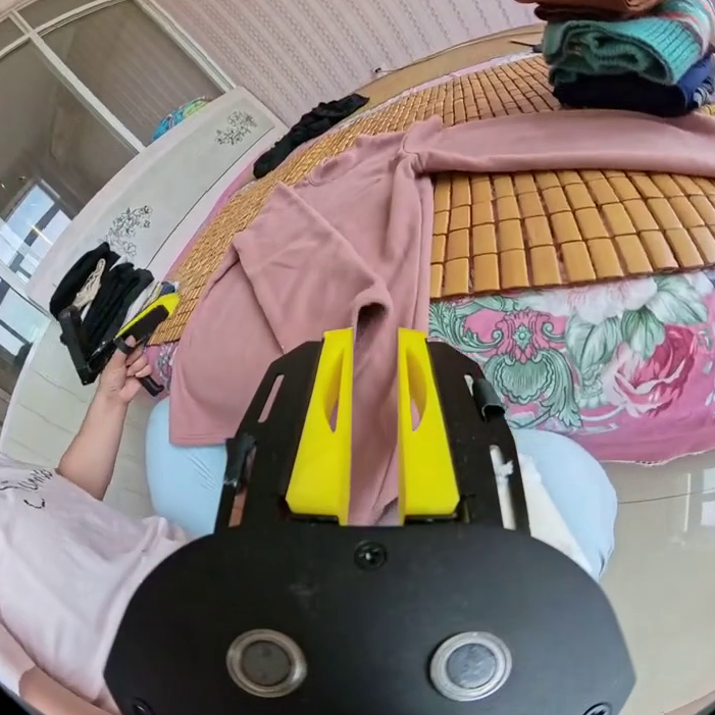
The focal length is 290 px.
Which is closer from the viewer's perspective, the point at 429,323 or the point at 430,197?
the point at 429,323

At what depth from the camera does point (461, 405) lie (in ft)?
0.265

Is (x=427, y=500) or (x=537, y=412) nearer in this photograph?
(x=427, y=500)

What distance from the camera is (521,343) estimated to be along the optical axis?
0.579 ft

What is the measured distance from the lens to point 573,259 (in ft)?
0.547

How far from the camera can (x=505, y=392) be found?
0.182 meters

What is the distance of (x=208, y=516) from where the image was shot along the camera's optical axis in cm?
41.0

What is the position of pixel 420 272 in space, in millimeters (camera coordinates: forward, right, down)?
(242, 56, -75)

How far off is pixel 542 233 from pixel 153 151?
175.2cm

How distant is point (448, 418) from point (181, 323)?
2.234ft

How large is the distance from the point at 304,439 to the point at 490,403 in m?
0.054

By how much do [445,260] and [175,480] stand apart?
0.533m

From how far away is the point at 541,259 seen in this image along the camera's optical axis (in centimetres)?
18.4

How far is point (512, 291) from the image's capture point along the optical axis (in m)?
0.193

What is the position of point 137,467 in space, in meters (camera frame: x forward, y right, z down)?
(1.119, -1.083, 0.562)

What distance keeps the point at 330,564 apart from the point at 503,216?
0.281m

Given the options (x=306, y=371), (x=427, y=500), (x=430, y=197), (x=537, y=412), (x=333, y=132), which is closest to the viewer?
(x=427, y=500)

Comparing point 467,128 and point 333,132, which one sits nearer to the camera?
point 467,128

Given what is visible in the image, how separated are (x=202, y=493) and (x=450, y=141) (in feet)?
2.218

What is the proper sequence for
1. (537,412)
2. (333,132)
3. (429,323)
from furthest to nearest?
(333,132) → (429,323) → (537,412)

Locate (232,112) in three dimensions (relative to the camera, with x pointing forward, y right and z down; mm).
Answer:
(1326, -849, -1557)

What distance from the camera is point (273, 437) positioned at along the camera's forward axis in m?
0.076

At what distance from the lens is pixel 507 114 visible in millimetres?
311
